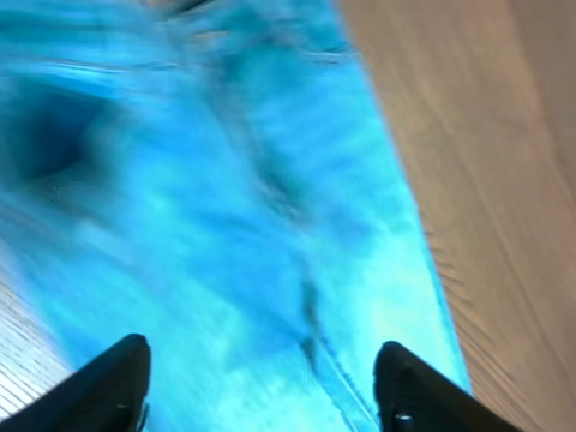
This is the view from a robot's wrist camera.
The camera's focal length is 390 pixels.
Find the real distance, not the image one, between the spot at pixel column 544, row 137 and the blurred denim located at column 239, row 216.
About 46.9 centimeters
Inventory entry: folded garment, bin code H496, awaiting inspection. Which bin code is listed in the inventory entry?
The bin code listed is H496.
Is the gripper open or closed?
The gripper is open, with a wide gap between its two fingers.
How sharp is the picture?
It is blurry, especially towards the upper left.
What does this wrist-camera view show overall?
A bright blue piece of fabric that looks like denim fills much of the view, with seams and creases running across it. It lies over a brown wood-grain surface, with a paler surface at the lower left. Two dark gripper fingers reach in from the bottom edge.
What's the z-distance of the blurred denim located at column 239, row 216 from the camera?
About 37.5 centimeters
From this vantage point, how far off is the spot at pixel column 31, row 59?
About 27.7 centimeters
